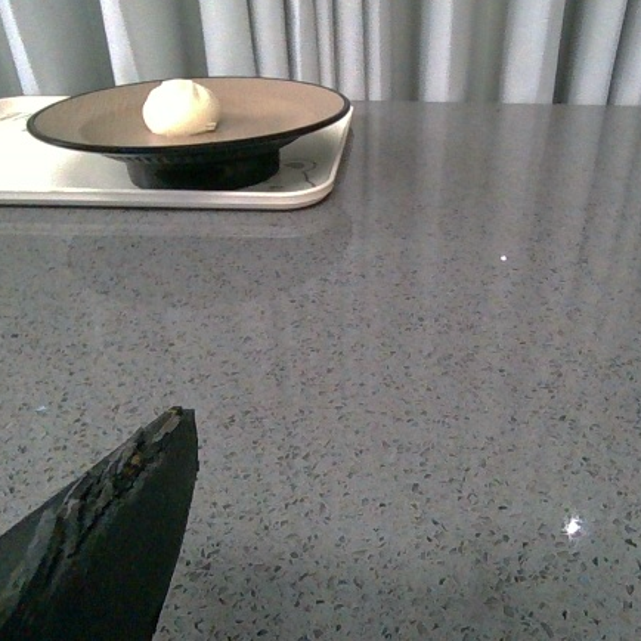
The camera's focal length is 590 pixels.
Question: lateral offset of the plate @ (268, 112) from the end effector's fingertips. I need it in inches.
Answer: 3.9 inches left

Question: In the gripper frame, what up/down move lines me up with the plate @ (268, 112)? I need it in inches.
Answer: 1.8 inches down

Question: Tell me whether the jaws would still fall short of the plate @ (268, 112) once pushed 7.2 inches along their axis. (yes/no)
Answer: yes

